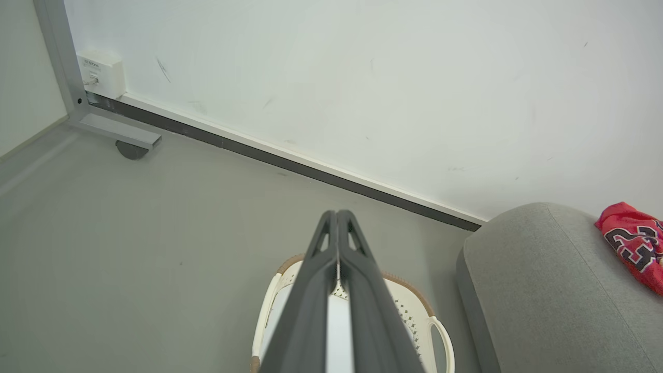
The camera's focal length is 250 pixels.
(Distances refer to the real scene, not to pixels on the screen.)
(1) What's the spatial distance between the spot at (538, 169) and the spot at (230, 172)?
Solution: ~90.7 cm
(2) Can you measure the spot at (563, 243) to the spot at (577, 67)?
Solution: ~41.5 cm
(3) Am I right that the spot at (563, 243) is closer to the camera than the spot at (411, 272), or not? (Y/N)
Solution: Y
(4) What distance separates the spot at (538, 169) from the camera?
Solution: ~74.4 cm
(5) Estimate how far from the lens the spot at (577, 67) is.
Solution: ~55.3 cm
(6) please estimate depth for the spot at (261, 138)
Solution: ~73.4 cm
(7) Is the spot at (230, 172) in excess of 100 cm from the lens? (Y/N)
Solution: N
